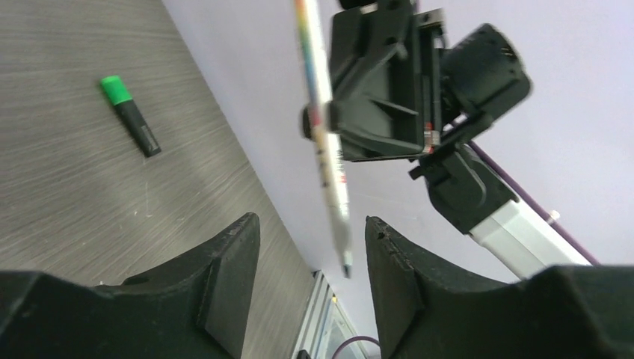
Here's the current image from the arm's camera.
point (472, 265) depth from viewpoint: 0.668 meters
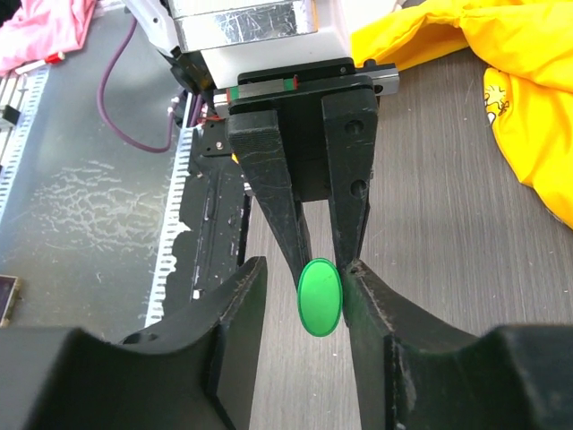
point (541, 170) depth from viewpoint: 0.402 meters
